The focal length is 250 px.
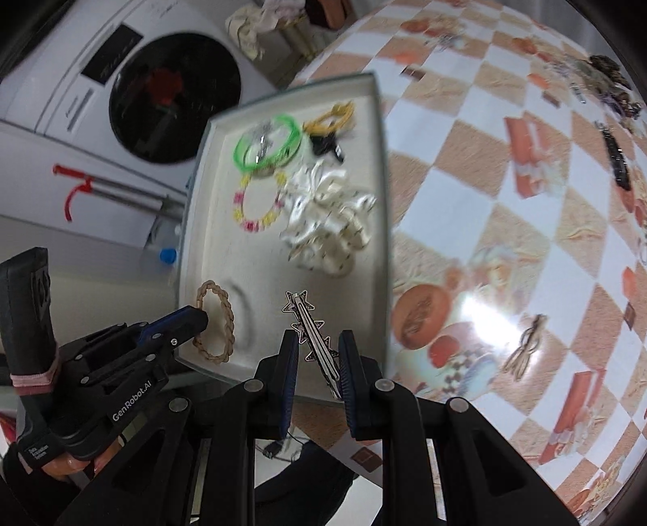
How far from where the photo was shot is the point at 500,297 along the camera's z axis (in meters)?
0.152

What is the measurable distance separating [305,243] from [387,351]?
0.103 meters

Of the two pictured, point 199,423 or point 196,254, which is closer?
point 199,423

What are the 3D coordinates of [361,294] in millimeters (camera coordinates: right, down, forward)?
(35, 14, 192)

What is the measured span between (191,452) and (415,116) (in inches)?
11.13

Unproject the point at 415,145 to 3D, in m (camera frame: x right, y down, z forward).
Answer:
(0.089, -0.119, 0.190)

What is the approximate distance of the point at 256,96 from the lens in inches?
31.56

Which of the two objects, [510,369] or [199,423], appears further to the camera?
[510,369]

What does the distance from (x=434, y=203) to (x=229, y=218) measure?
0.205 metres

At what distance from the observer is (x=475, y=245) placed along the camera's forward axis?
16.5cm

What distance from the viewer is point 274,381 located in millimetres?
83

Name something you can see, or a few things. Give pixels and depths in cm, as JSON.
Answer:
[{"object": "table", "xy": [465, 182], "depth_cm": 17.1}]

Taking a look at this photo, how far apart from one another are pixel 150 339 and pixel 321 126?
0.242 metres

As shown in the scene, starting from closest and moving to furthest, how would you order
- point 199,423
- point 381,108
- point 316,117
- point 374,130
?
point 199,423 < point 381,108 < point 374,130 < point 316,117

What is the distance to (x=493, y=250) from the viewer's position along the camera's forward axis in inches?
6.22

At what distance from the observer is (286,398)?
7.6 centimetres

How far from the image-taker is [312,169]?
20.1cm

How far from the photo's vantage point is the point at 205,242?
10.51 inches
